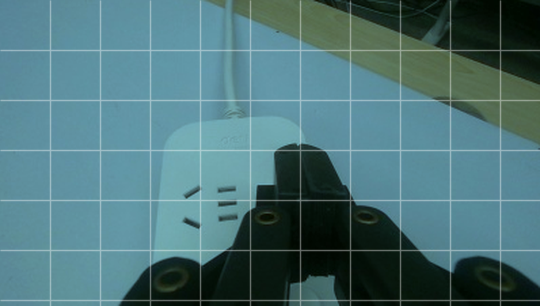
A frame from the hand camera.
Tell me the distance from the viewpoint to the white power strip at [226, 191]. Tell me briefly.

Approximately 12.4 centimetres.

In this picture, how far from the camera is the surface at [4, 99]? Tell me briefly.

The surface at [4, 99] sits about 19.2 centimetres away.

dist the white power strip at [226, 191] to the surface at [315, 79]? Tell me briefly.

My estimate is 12.4 centimetres.

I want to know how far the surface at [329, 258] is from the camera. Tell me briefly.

7.0 centimetres, roughly.

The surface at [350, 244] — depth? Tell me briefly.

Depth: 5.9 centimetres.

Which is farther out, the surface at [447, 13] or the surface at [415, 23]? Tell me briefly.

The surface at [415, 23] is the farther one.

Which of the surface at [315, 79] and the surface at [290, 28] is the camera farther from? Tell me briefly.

The surface at [290, 28] is further.

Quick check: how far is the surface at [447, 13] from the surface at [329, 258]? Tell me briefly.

It comes to 153.8 centimetres.

